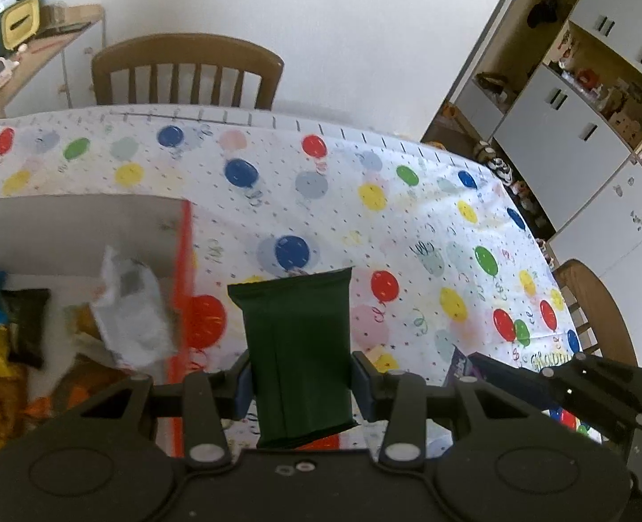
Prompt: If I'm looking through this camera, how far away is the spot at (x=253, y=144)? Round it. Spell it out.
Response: forty-three centimetres

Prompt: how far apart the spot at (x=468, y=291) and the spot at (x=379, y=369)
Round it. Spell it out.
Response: seventeen centimetres

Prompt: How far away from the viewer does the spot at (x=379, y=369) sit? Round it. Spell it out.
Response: thirty centimetres

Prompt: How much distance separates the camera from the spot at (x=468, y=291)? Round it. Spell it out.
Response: forty centimetres

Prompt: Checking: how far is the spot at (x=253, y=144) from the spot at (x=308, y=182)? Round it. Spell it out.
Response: ten centimetres

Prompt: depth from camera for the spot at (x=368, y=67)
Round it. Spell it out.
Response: one hundred two centimetres

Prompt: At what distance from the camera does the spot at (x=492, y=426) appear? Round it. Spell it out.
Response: six centimetres

